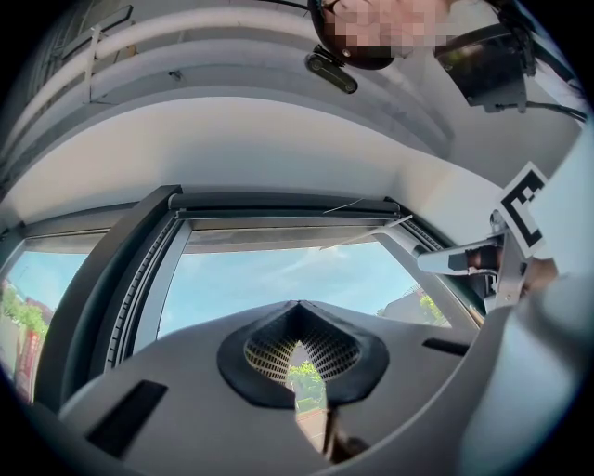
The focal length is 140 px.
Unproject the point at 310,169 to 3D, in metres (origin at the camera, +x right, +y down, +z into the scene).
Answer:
(0.051, -0.213, 0.439)

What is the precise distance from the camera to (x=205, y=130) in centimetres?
28.6

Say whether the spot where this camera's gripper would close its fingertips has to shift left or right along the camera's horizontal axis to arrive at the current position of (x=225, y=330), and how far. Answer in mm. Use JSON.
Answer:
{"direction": "left", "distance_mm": 45}

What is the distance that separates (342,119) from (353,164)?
0.16 metres

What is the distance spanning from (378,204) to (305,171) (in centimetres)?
30.9

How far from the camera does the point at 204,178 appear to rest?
0.36 metres

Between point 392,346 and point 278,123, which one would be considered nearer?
point 392,346

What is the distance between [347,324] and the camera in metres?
0.07

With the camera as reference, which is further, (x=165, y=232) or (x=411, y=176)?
(x=411, y=176)

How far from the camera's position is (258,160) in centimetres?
38.0

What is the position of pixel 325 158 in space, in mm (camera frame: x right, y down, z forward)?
(100, -251, 427)

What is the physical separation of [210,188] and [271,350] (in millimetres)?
454

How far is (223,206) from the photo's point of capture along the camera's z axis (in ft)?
1.04

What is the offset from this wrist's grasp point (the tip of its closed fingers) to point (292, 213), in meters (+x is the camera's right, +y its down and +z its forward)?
(-0.014, -0.108, 0.255)

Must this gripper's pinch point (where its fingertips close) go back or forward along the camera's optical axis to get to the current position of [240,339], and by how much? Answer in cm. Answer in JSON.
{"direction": "back", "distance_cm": 5.3}

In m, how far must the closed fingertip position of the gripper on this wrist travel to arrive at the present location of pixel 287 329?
0.03

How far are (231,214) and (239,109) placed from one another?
0.28m

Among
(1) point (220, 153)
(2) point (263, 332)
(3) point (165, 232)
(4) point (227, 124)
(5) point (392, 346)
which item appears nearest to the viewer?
(5) point (392, 346)

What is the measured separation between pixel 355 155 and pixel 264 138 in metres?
0.32

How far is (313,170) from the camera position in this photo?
17.48 inches

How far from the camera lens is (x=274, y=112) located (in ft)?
1.00

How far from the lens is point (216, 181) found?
382 millimetres

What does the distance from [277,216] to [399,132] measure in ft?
1.93

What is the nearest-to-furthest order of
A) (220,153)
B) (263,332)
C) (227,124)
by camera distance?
(263,332) < (227,124) < (220,153)

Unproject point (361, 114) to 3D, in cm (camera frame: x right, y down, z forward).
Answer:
(21.8, -39.1, 35.2)

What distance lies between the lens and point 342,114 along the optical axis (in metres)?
0.34

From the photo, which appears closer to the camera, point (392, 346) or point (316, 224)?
point (392, 346)
